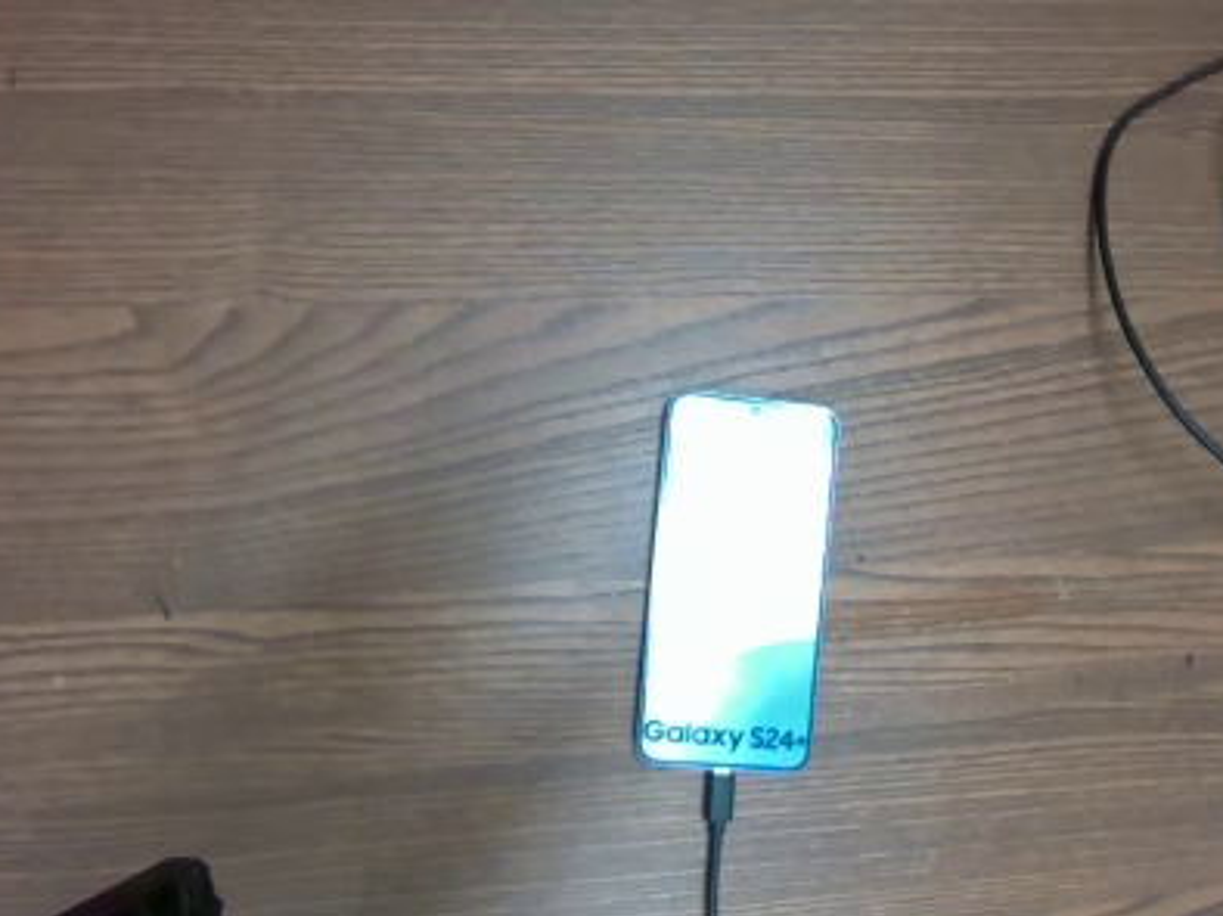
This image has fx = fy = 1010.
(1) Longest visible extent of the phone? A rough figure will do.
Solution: 6 inches
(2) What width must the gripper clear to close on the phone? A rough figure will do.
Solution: 3 inches
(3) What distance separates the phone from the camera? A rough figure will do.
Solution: 17 inches
